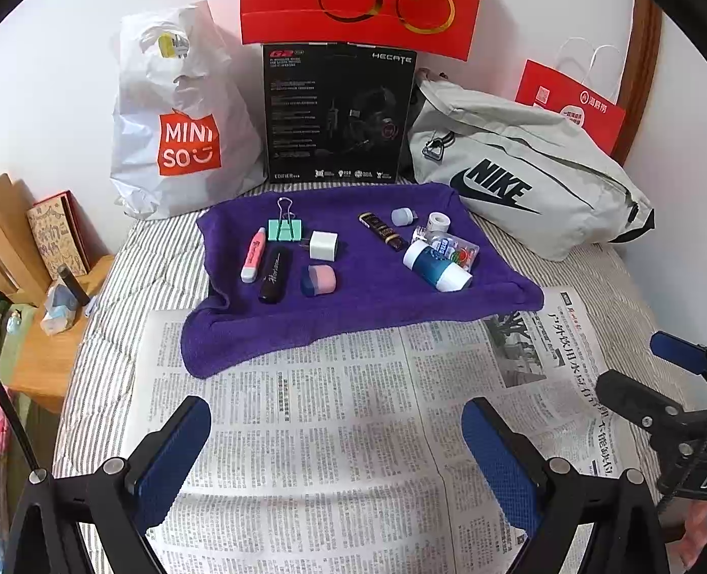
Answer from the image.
I need the actual distance from the spot at pixel 149,466 to the spot at pixel 119,111, not the on-screen one. Approx. 44 cm.
In this picture, how far from the camera is the spot at pixel 328,205? Approx. 42 cm.
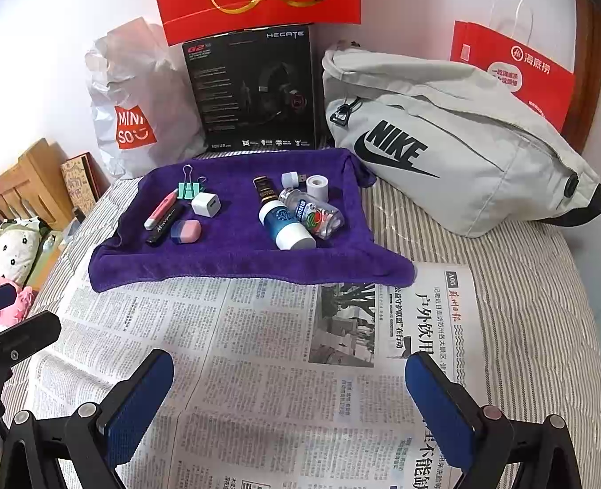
I need the actual distance from the spot at pixel 422,405 to the spot at pixel 227,58, not the on-screen one. Approx. 48 cm.
In this picture, how far from the camera is the spot at pixel 117,83? Approx. 29 cm.
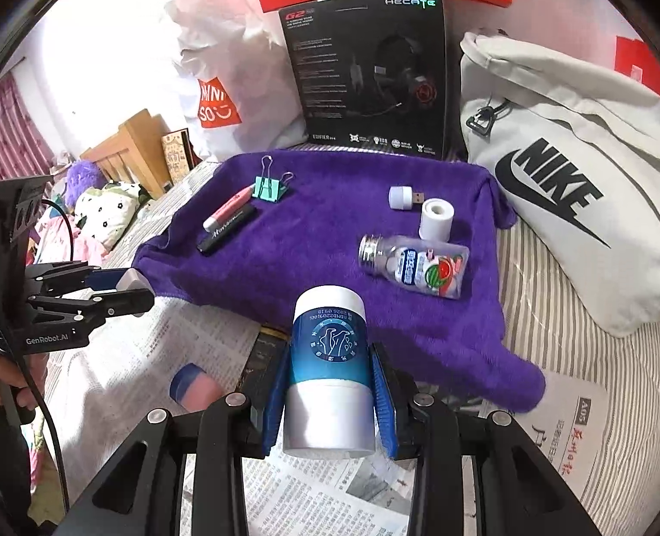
I need the actual distance from the spot at pixel 229,210 to the spot at pixel 139,403, not the on-screen one. Approx. 24 cm.
In this picture, how far from the camera is the spot at pixel 139,403? Approx. 17 cm.
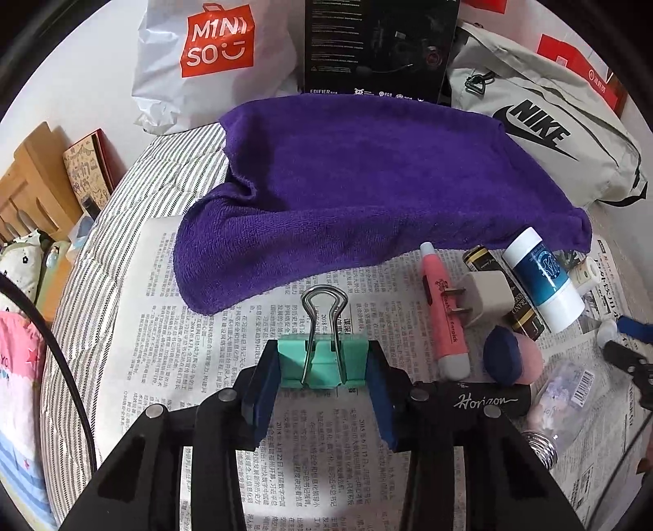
I need the actual distance from the spot at pixel 118,379 to the spot at pixel 221,152, not the on-screen one. Approx. 23 cm.
In this picture, how far from the camera is the spot at pixel 118,379? Approx. 11 cm.
